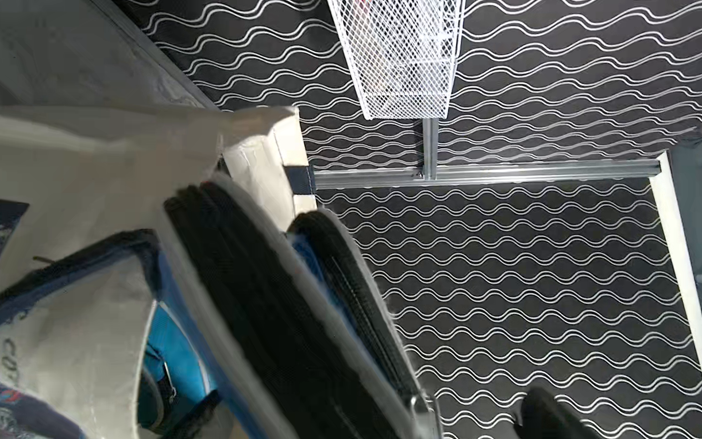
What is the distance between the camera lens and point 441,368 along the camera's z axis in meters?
0.717

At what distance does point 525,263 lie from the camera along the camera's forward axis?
0.758 meters

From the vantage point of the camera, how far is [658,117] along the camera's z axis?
0.603m

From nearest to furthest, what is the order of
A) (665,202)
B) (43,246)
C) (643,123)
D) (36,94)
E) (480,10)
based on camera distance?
(43,246)
(36,94)
(480,10)
(643,123)
(665,202)

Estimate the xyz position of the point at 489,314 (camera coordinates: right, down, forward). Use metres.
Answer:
(0.331, 0.213, 0.735)

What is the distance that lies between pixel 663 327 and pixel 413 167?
26.04 inches

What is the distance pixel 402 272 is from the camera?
31.90 inches

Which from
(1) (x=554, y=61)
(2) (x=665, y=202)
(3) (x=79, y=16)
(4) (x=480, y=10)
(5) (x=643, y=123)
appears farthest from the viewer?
(2) (x=665, y=202)

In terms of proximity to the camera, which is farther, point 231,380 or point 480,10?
point 480,10

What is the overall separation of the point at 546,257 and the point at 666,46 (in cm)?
45.1

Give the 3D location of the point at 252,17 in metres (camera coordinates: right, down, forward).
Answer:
(-0.125, -0.245, 0.440)

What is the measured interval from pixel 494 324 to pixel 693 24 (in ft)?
1.960

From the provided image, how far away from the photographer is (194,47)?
49.6 centimetres

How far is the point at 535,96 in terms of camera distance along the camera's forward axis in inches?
22.70

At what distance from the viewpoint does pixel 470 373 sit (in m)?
0.701

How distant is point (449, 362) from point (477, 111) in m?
0.517

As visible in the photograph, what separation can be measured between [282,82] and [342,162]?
0.284m

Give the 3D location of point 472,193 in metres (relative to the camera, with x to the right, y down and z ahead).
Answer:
(0.332, -0.065, 0.849)

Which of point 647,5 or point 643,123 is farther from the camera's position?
point 643,123

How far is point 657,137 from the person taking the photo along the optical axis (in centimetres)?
66.7

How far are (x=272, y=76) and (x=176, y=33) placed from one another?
133mm

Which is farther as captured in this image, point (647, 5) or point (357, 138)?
point (357, 138)

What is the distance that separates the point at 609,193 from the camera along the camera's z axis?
775mm
